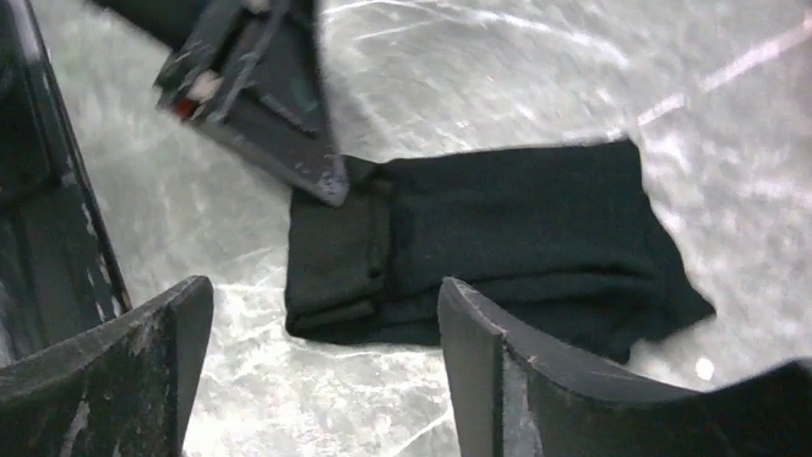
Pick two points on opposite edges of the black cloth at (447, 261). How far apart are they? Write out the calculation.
Actual span ≈ 18.3 cm
Edge pixels: (288, 271), (675, 248)
Apparent span = √((675 - 288)² + (271 - 248)²) = 388 px
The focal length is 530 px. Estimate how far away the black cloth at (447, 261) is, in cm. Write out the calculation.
Depth = focal length × actual span / apparent span = 530 × 18.3 / 388 = 25.0 cm
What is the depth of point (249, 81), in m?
0.222
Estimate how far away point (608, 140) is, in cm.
28.3
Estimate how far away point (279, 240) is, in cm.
28.4
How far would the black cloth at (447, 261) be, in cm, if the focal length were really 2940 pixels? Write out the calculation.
Depth = focal length × actual span / apparent span = 2940 × 18.3 / 388 = 138.7 cm
